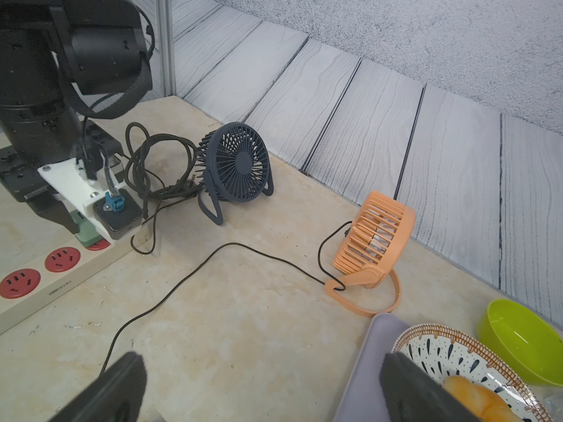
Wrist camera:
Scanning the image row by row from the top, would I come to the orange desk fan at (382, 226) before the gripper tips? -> yes
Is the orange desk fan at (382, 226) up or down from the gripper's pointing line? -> down
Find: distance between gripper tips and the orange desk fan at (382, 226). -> approx. 283 millimeters
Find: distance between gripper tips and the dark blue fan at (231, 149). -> approx. 357 millimeters
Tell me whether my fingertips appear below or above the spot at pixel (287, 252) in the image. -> below
